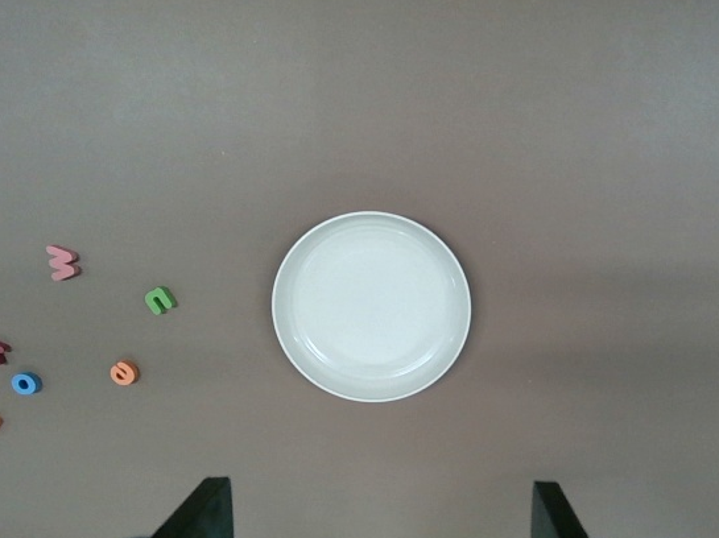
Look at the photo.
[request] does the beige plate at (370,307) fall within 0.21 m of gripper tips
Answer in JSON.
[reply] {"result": false}
